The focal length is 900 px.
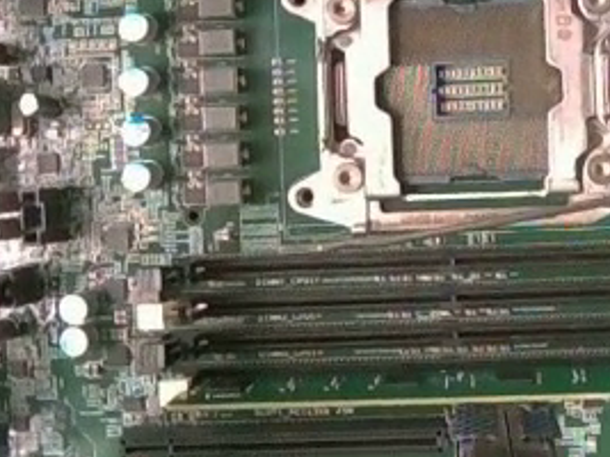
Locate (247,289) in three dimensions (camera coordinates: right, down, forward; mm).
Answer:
(-15, 17, 264)

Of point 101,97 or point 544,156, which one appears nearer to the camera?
point 544,156

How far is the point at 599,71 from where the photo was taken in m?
0.239

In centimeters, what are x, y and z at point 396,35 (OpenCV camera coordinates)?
(2.6, -5.4, 24.9)

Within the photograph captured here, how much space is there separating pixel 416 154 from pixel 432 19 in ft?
0.125

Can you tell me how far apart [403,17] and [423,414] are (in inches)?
4.45

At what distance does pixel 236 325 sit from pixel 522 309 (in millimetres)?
81

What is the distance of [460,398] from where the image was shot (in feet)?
0.833

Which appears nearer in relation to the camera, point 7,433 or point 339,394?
point 339,394

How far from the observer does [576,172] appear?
0.243 m

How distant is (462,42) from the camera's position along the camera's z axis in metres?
0.246

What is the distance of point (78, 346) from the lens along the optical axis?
0.882 feet

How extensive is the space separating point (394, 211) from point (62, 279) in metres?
0.098

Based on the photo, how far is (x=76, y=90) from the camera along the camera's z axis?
0.270 metres

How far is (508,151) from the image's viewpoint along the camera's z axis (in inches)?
9.71

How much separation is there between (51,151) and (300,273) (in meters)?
0.080

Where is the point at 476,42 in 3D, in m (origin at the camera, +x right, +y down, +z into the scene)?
(0.048, -0.052, 0.246)

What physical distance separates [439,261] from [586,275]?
41mm

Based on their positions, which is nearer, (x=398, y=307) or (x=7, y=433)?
(x=398, y=307)

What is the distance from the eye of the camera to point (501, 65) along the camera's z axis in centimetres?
24.5

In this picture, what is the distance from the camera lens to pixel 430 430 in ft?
0.836
